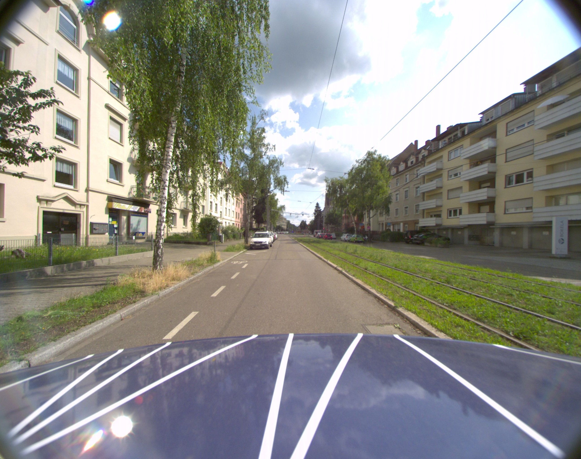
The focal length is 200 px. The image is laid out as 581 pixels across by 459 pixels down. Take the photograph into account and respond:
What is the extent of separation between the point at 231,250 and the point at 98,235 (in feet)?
29.9

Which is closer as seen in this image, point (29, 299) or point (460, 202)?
point (29, 299)

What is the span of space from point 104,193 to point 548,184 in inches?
1410

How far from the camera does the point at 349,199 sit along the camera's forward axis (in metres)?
40.5

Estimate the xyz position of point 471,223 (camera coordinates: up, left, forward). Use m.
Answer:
(0.96, -21.90, 24.86)

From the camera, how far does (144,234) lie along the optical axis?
18666 mm

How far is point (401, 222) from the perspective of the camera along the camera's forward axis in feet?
136

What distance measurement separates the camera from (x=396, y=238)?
34.7 m

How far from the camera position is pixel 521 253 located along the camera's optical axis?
56.1 feet

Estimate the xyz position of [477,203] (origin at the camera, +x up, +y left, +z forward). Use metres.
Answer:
(3.67, -24.12, 26.45)

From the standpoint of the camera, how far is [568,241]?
56.9ft

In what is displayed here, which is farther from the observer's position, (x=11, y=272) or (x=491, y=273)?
(x=491, y=273)

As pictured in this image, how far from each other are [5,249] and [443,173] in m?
42.2

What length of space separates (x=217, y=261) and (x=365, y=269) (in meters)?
6.94

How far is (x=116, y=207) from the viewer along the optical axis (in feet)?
50.3

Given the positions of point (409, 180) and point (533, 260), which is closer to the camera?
point (533, 260)

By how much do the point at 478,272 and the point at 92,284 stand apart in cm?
1366

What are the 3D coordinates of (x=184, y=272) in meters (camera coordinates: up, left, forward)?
(-1.39, 3.64, 6.93)

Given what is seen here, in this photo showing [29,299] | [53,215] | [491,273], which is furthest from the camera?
[53,215]

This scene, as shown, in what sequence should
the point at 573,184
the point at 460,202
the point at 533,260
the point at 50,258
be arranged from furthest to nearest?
the point at 460,202 > the point at 573,184 > the point at 533,260 > the point at 50,258

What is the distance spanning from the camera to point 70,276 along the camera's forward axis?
6607mm

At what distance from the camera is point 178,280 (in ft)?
20.7

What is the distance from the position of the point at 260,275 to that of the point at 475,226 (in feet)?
102
